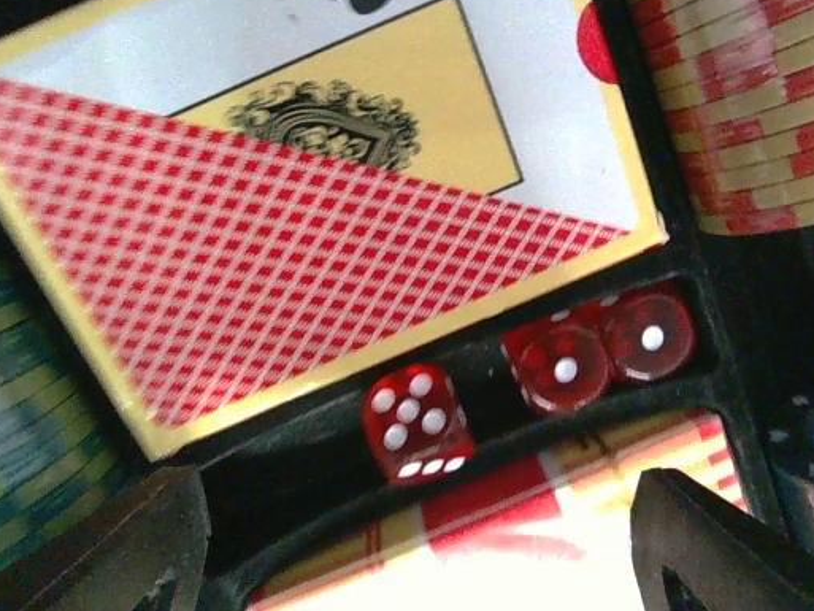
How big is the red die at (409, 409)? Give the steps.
Real size ~ 1.9 cm
Endpoints: (396, 371), (434, 477)
Apparent size = sqrt((434 - 396)**2 + (477 - 371)**2) = 113 px
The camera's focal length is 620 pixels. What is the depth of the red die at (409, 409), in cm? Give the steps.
Distance = focal length * real size / apparent size = 620 * 1.9 / 113 = 10.4 cm
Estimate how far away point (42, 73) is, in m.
0.08
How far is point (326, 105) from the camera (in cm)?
8.7
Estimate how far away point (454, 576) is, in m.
0.11
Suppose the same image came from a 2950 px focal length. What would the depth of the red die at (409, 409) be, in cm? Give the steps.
Distance = focal length * real size / apparent size = 2950 * 1.9 / 113 = 49.6 cm
